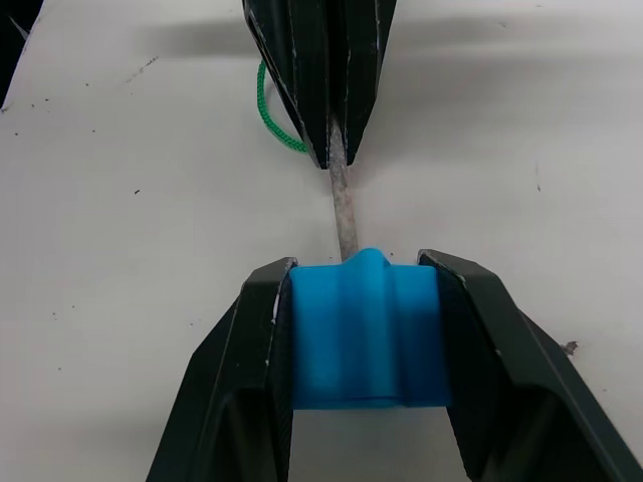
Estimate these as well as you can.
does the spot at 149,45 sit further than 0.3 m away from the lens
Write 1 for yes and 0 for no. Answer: 0
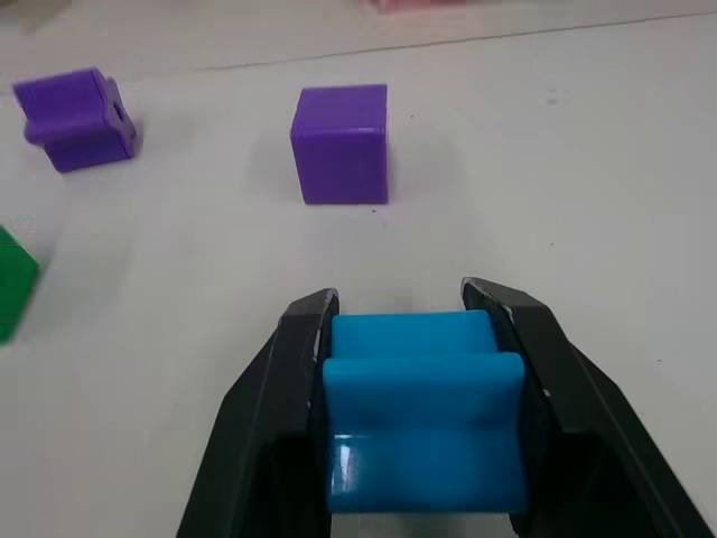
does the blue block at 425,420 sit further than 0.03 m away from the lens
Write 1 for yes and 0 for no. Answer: 1
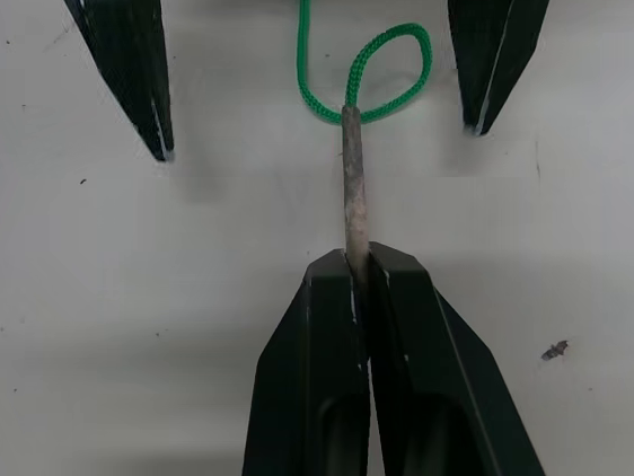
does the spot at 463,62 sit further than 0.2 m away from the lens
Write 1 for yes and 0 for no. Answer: 0
